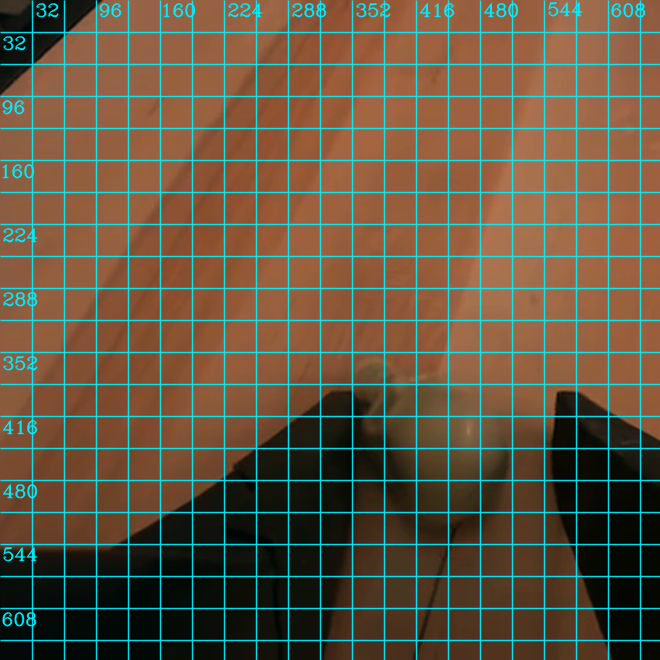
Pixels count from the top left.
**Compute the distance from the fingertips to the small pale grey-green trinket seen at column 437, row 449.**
About 0.017 metres

